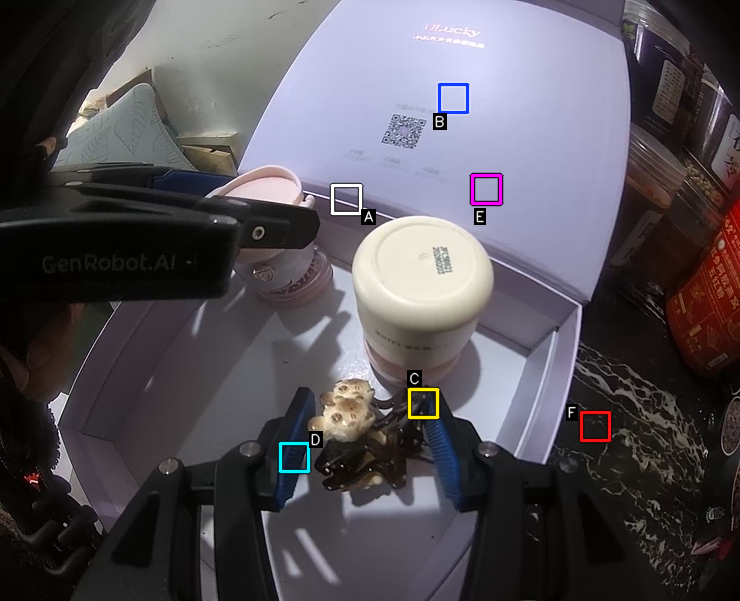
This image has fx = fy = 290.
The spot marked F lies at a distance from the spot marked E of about 139mm.
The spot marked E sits 108mm from the camera.
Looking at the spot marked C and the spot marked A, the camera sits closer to the spot marked C.
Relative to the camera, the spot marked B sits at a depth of 102mm.
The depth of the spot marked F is 116mm.
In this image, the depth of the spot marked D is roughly 81mm.
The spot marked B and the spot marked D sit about 165mm from each other.
